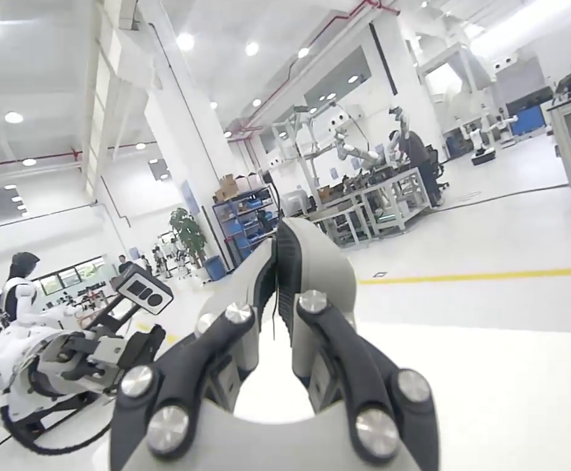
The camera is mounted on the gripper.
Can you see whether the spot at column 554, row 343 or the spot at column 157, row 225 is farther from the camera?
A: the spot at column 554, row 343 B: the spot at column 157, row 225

B: the spot at column 157, row 225

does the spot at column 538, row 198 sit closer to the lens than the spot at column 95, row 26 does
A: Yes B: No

A: Yes

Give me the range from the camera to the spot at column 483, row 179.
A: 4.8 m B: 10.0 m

A: 4.8 m

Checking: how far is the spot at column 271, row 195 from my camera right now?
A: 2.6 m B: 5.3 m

B: 5.3 m

